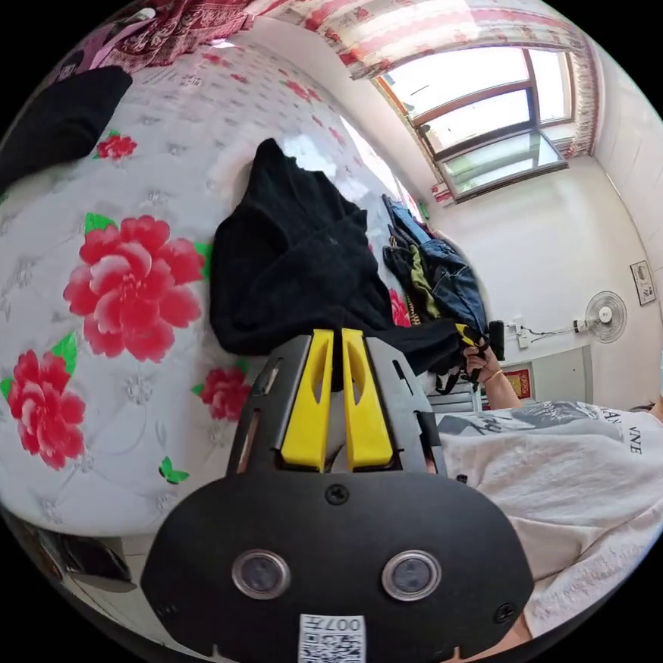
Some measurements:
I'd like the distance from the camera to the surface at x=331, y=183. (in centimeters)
58.7
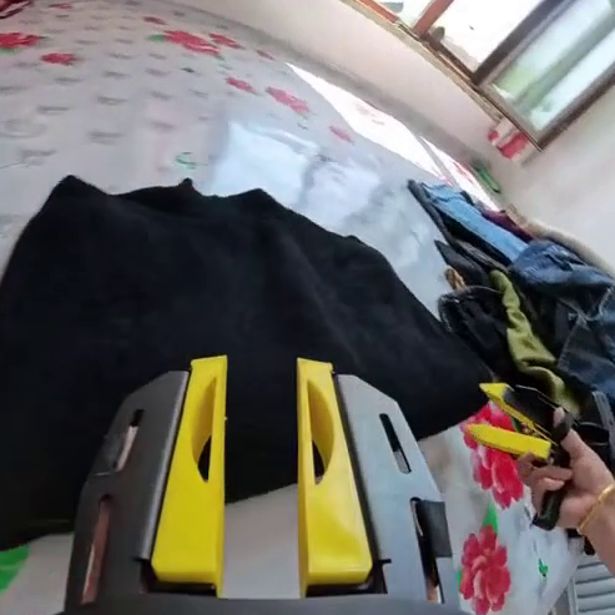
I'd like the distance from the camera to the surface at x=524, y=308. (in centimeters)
76.8
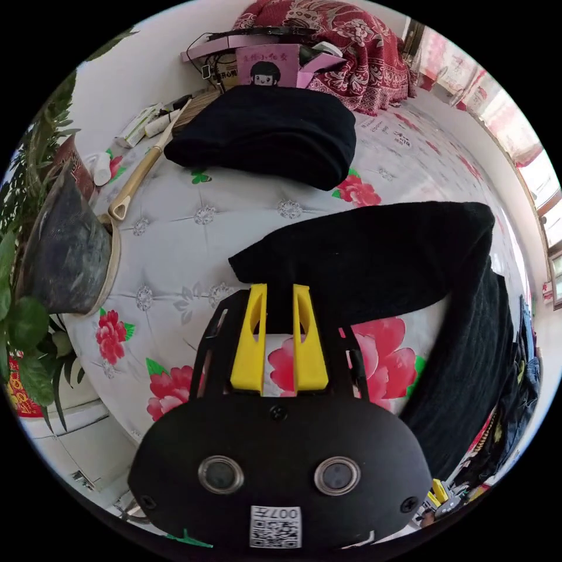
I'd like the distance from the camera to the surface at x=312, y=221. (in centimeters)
19.6
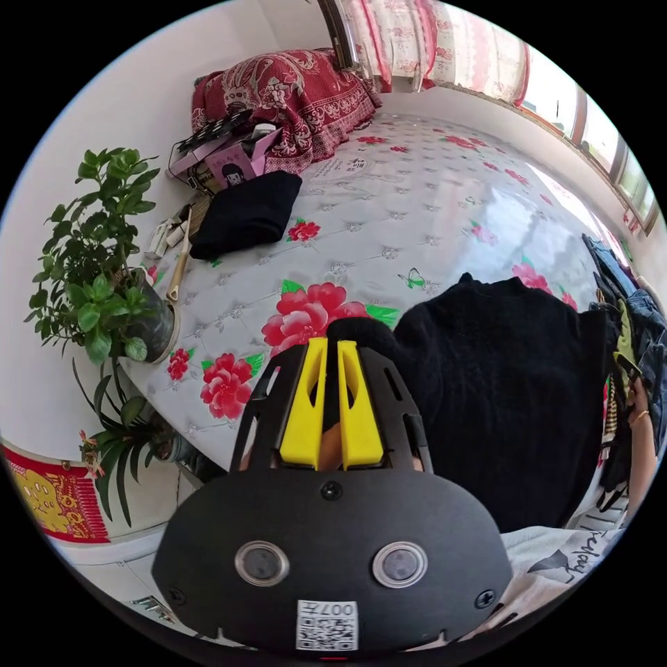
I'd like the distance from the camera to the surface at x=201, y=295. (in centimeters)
45.5
